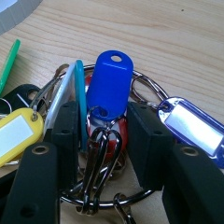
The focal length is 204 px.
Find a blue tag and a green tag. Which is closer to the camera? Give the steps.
Blue tag: pixel (111, 84), depth ~ 9.4 cm
Green tag: pixel (5, 70), depth ~ 12.9 cm
Depths: 9.4 < 12.9
Answer: blue tag
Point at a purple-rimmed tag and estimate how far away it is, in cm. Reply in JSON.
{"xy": [199, 130], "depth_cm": 10.5}
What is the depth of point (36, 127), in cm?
8.7
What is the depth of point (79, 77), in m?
0.091
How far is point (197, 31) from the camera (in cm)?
14.8
